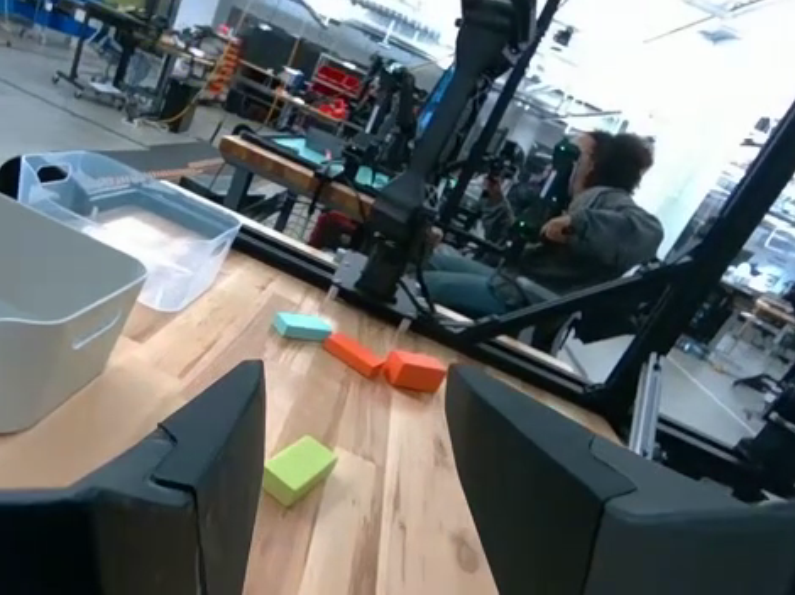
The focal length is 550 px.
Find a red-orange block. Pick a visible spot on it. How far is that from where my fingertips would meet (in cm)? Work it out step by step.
Where the fingertips would meet: pixel (372, 391), depth ≈ 11.0 cm
Red-orange block: pixel (342, 347), depth ≈ 57.8 cm
Ahead = object depth - fingertip depth = 57.8 - 11.0 = 46.8 cm
Right of the fingertips ≈ 1.2 cm
Down from the fingertips ≈ 3.5 cm
Total distance = sqrt(ahead^2 + right^2 + down^2) = sqrt(46.8^2 + 1.2^2 + 3.5^2) = 46.9 cm
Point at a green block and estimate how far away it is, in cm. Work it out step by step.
Pixel: (296, 469)
Opposite edges: (282, 452), (312, 486)
Size in pixels = sqrt((312 - 282)^2 + (486 - 452)^2) = 45 px
True size ≈ 3.0 cm
Distance = focal length * true size / size in pixels = 550 * 3.0 / 45 = 36.7 cm
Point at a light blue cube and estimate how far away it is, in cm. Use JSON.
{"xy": [305, 327], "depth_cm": 57.7}
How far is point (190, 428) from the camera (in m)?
0.076
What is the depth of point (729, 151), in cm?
389.0
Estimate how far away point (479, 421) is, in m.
0.089
